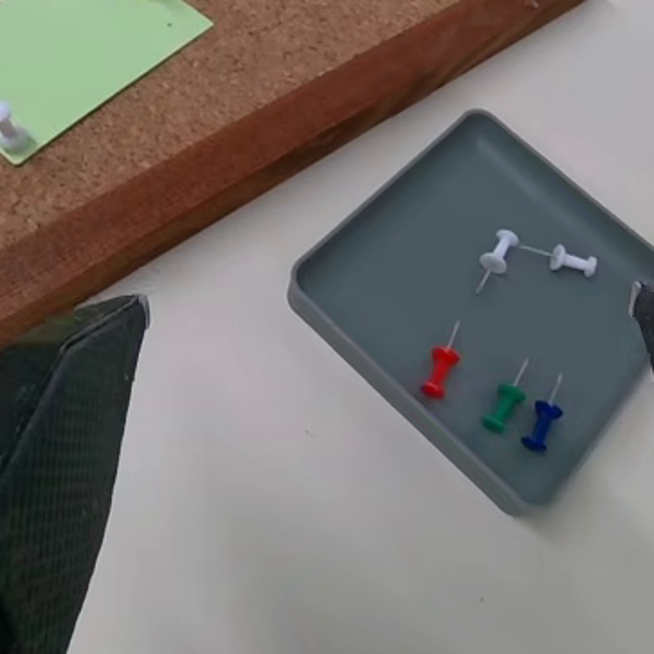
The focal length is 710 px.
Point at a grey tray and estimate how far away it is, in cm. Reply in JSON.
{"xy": [494, 348], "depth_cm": 20.0}
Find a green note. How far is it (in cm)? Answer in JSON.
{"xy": [60, 45], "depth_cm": 21.3}
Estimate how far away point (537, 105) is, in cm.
25.1
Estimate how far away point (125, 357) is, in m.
0.09
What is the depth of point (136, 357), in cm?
9.8
